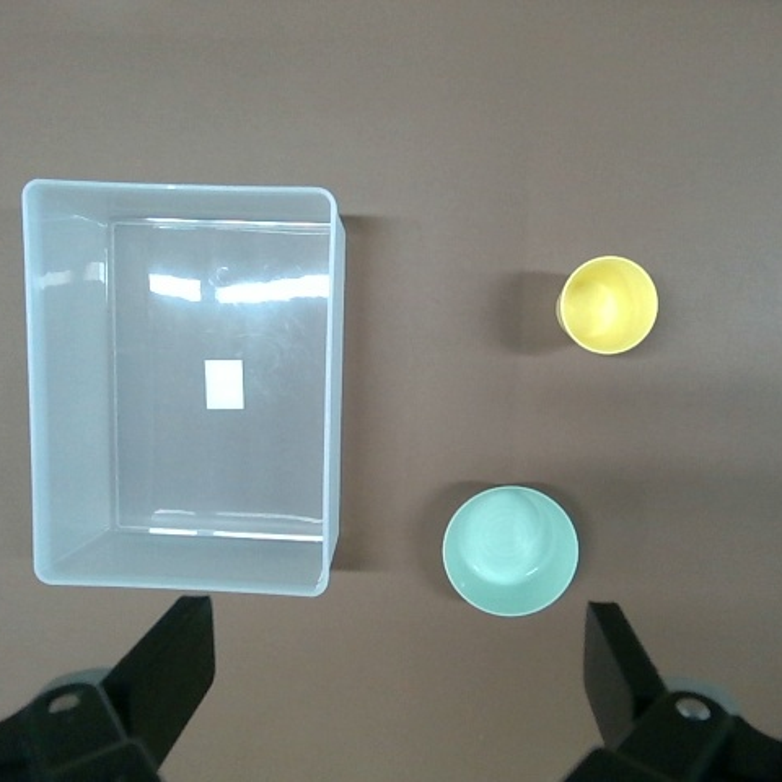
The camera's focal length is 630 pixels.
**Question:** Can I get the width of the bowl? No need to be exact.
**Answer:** Around 12 centimetres.

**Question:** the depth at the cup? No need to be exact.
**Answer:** Around 58 centimetres.

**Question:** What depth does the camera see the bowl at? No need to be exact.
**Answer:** Around 60 centimetres.

